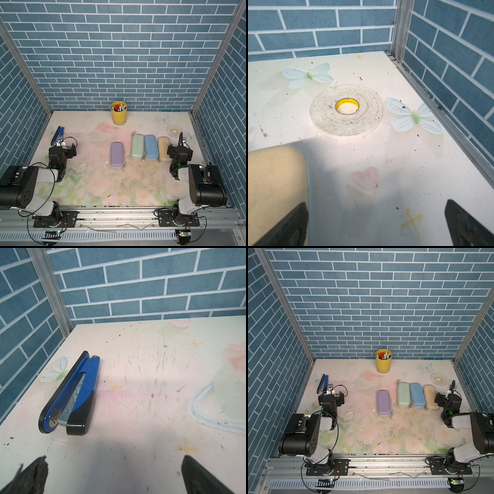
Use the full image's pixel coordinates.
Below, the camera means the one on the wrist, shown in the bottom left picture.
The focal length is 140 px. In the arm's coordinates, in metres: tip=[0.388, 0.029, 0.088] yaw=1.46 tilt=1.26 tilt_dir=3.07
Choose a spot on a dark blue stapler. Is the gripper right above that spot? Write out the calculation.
Dark blue stapler: at (74, 392)
Where the gripper would land: (122, 484)
Error right in the image: about -0.075 m
Error up in the image: about 0.120 m
Image right, in the arm's axes = (cos(yaw), sin(yaw)) = (cos(1.46), sin(1.46)) = (0.111, 0.994)
Image up, in the arm's axes = (-sin(yaw), cos(yaw)) = (-0.994, 0.111)
Move = error right * image right + error up * image up = -0.075 * (0.111, 0.994) + 0.120 * (-0.994, 0.111) = (-0.128, -0.061) m
Goal = tip + move = (0.388, 0.029) + (-0.128, -0.061) = (0.260, -0.032) m
Length of the move = sqrt((-0.128)^2 + (-0.061)^2) = 0.142 m
Lined up (within 0.02 m)? 0.142 >= 0.02, so no
